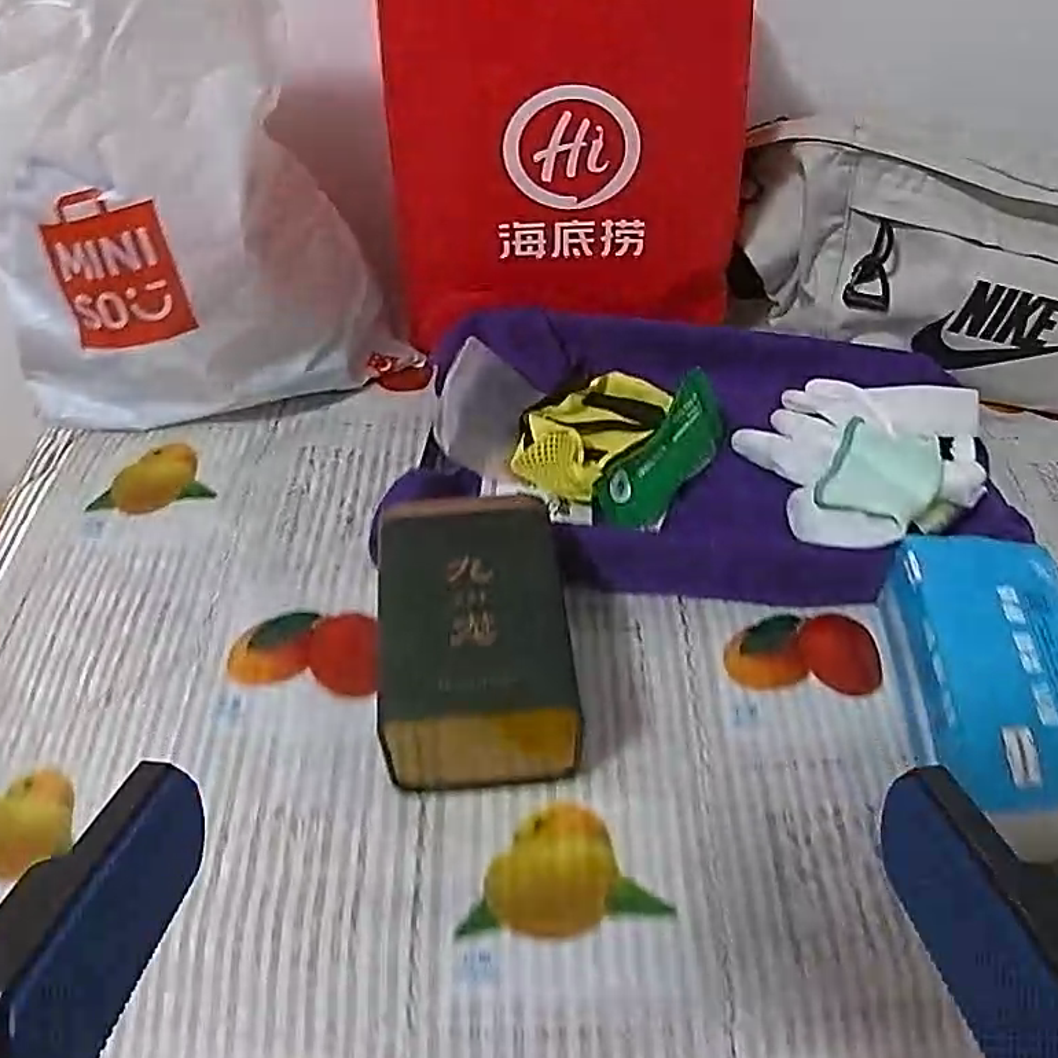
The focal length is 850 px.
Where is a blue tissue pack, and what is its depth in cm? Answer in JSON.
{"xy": [1011, 676], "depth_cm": 32.2}
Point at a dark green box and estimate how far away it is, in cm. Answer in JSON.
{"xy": [476, 645], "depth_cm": 33.2}
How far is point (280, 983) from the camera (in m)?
0.284
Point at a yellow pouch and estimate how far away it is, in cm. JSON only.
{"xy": [579, 432], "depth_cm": 48.1}
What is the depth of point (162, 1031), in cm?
26.4
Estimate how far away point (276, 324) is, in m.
0.481
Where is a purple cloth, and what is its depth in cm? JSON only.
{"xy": [695, 542], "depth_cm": 41.1}
